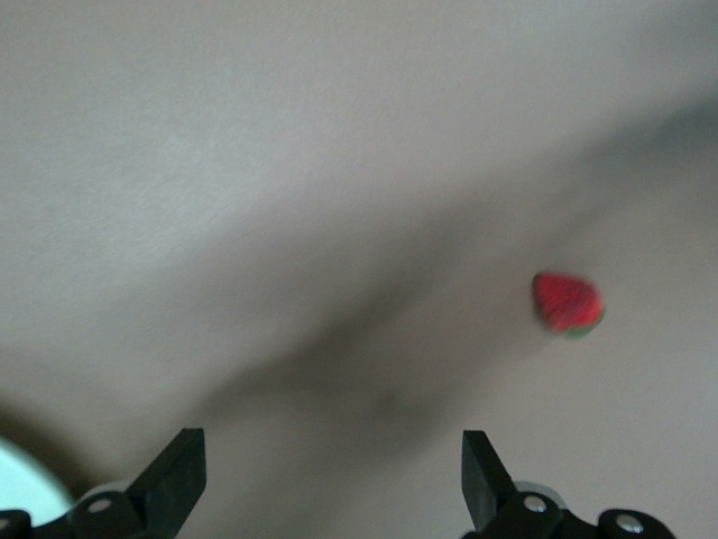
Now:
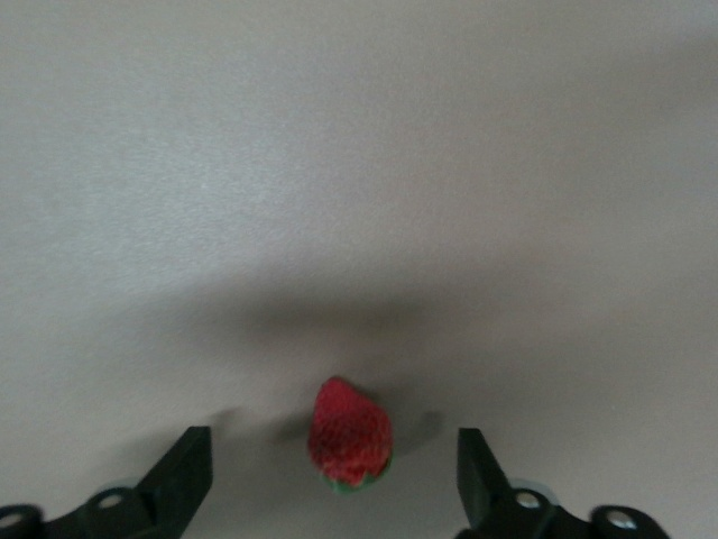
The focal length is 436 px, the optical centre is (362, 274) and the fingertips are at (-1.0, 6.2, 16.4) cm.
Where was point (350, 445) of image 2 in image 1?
[576, 306]
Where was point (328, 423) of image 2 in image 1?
[557, 301]
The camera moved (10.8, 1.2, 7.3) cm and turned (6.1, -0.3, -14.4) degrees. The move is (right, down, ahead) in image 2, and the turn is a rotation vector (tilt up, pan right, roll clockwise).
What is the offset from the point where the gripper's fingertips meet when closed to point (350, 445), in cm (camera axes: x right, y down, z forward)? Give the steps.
Same point in image 1: (576, 306)
Lens distortion: small
Corrected for the turn = (576, 306) rotated by (-6.1, 0.3, 14.4) degrees = (562, 407)
Shift in x = 562 - 350 = 212 px
Pixels from centre = 562 - 362 = 200 px
Depth = (focal length * move right - pixels from centre * move ahead) / shift = (436 * 10.8 - 200 * 7.3) / 212 = (4708.8 - 1460) / 212 = 3248.8 / 212 = 15.3 cm
Right of the camera = (x - centre x) * depth / focal length = (350 - 362) * 15.3 / 436 = -0.4 cm
Down from the camera = (y - centre y) * depth / focal length = (445 - 274) * 15.3 / 436 = 6.0 cm
Offset = (right, down, depth) - fingertips = (-0.4, 6.0, 15.3) - (-1.0, 6.2, 16.4) = (0.6, -0.2, -1.1) cm
Would closing now pinch that exact spot? yes
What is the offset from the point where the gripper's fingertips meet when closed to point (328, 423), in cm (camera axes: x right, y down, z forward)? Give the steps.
Same point in image 1: (557, 301)
Lens distortion: small
Corrected for the turn = (557, 301) rotated by (-6.1, 0.3, 14.4) degrees = (544, 397)
Shift in x = 544 - 328 = 216 px
Pixels from centre = 544 - 362 = 182 px
Depth = (focal length * move right - pixels from centre * move ahead) / shift = (436 * 10.8 - 182 * 7.3) / 216 = (4708.8 - 1328.6) / 216 = 3380.2 / 216 = 15.6 cm
Right of the camera = (x - centre x) * depth / focal length = (328 - 362) * 15.6 / 436 = -1.2 cm
Down from the camera = (y - centre y) * depth / focal length = (423 - 274) * 15.6 / 436 = 5.3 cm
Offset = (right, down, depth) - fingertips = (-1.2, 5.3, 15.6) - (-1.0, 6.2, 16.4) = (-0.2, -0.9, -0.8) cm
Would closing now pinch that exact spot? yes
